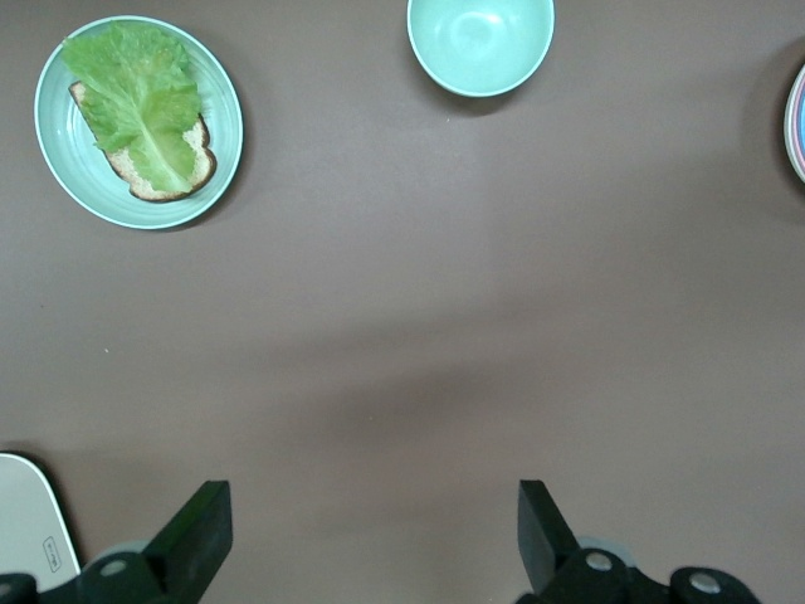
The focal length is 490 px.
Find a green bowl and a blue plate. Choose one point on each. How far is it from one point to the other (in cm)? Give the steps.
Green bowl: at (479, 47), depth ≈ 48.2 cm
Blue plate: at (79, 166), depth ≈ 48.9 cm
Offset in the image plane ≈ 42.0 cm
Depth offset = 48.9 - 48.2 = 0.7 cm
Total distance = √(offset in the image plane² + depth offset²) = √(42.0² + 0.7²) = 42.0 cm
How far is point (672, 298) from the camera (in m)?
0.54
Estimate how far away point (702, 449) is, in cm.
57.4
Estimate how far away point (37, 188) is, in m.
0.51
